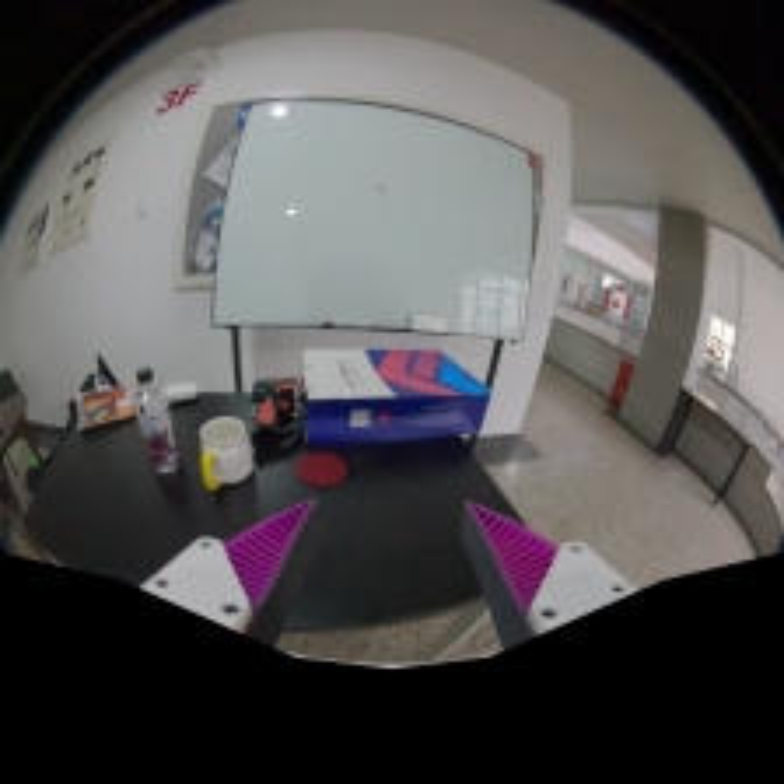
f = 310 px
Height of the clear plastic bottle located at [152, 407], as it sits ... 7 inches.
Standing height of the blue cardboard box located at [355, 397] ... 4 inches.
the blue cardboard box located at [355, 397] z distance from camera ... 23 inches.
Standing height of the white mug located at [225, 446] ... 3 inches.
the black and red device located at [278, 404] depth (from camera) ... 25 inches.
